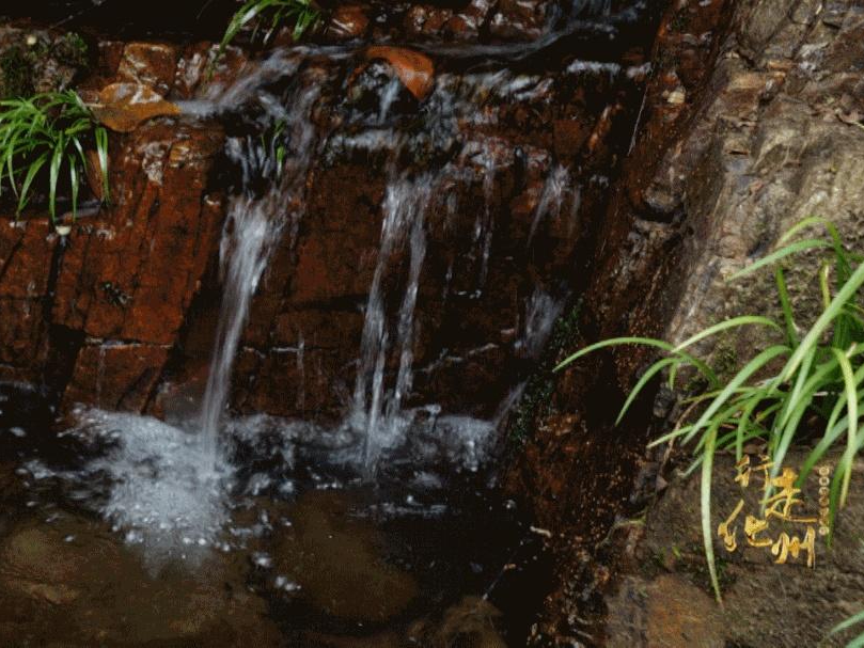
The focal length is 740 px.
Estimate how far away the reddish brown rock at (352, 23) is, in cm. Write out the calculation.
Edges: (329, 21), (369, 21)
Actual size ≈ 25.8 cm
Size in pixels = 369 - 329 = 40 px
Depth = focal length * actual size / size in pixels = 740 * 25.8 / 40 = 477.3 cm
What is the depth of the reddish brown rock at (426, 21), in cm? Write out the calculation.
Edges: (406, 18), (453, 18)
Actual size ≈ 30.6 cm
Size in pixels = 453 - 406 = 47 px
Depth = focal length * actual size / size in pixels = 740 * 30.6 / 47 = 481.8 cm
